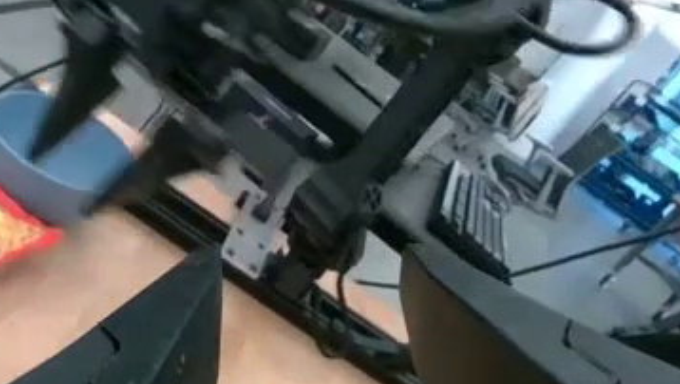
* **pixel (559, 320) distance from viewpoint:** 8.1 cm
* **pixel (187, 291) distance from viewpoint:** 8.4 cm
* **pixel (33, 52) distance from viewpoint:** 264.8 cm
* **pixel (215, 46) distance from viewpoint:** 31.1 cm
